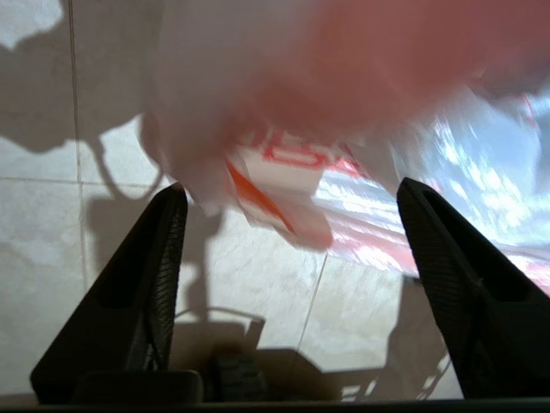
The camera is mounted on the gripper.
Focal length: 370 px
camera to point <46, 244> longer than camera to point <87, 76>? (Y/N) Y.
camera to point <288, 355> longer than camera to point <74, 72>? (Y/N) Y.
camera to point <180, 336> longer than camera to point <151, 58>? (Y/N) Y.
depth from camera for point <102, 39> Around 326 mm.
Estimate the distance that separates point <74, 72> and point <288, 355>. Around 487 mm.
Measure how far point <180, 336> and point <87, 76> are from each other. Around 356 mm.
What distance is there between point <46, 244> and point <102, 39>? Around 228 mm.
